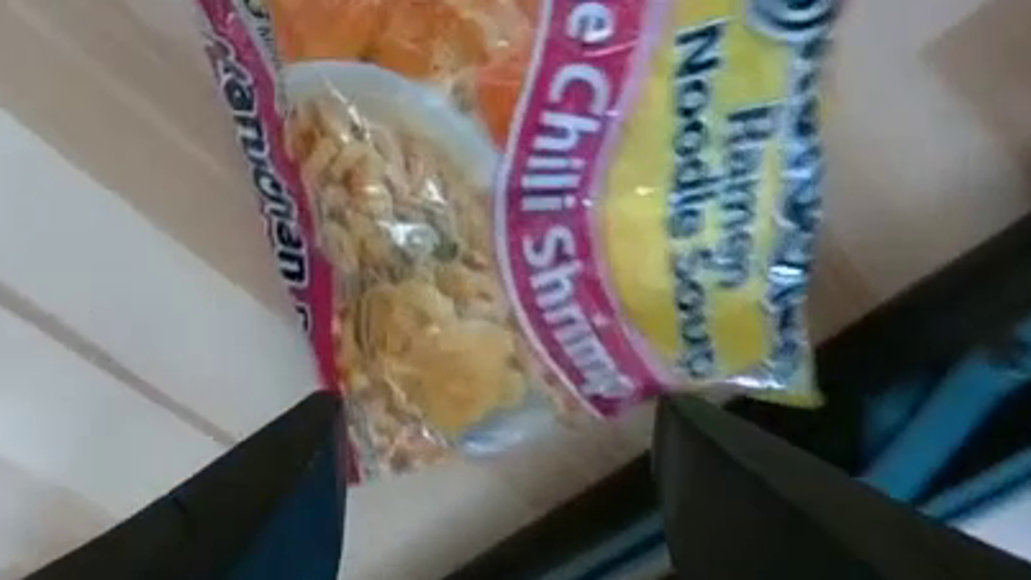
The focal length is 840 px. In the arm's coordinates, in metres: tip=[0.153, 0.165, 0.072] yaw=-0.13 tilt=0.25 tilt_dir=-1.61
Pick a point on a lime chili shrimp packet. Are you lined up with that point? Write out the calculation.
Lime chili shrimp packet: pixel (496, 127)
Spot straight below the gripper: (483, 238)
Offset right in the picture ~ 0.001 m
Offset up in the picture ~ 0.020 m
Picture right, in the arm's axes = (cos(yaw), sin(yaw)) = (cos(-0.13), sin(-0.13)) = (0.992, -0.130)
Picture up, in the arm's axes = (-sin(yaw), cos(yaw)) = (0.130, 0.992)
Move = offset right * picture right + offset up * picture up = 0.001 * (0.992, -0.130) + 0.020 * (0.130, 0.992) = (0.004, 0.020) m
Target = tip + move = (0.153, 0.165) + (0.004, 0.020) = (0.157, 0.185) m
Length of the move = sqrt(0.004**2 + 0.020**2) = 0.02040 m
Lined up (within 0.02 m)? 0.02040 >= 0.02, so no
